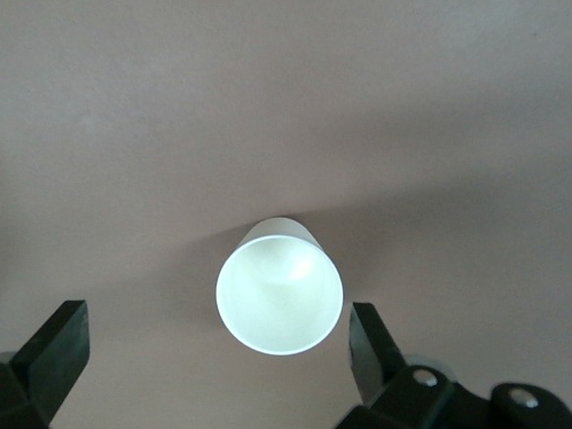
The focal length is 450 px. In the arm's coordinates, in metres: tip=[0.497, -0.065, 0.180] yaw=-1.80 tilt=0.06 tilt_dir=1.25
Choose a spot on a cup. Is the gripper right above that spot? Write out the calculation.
Cup: at (280, 285)
Going straight down, the gripper lands at: (247, 217)
Gap right in the picture: about 0.026 m
Gap up in the picture: about -0.053 m
Picture right, in the arm's axes = (cos(yaw), sin(yaw)) = (cos(-1.80), sin(-1.80)) = (-0.227, -0.974)
Picture up, in the arm's axes = (-sin(yaw), cos(yaw)) = (0.974, -0.227)
Move = gap right * picture right + gap up * picture up = 0.026 * (-0.227, -0.974) + (-0.053) * (0.974, -0.227) = (-0.058, -0.013) m
Goal = tip + move = (0.497, -0.065) + (-0.058, -0.013) = (0.439, -0.078) m
Distance to move = sqrt((-0.058)^2 + (-0.013)^2) = 0.059 m
Lined up (within 0.02 m)? 0.059 >= 0.02, so no
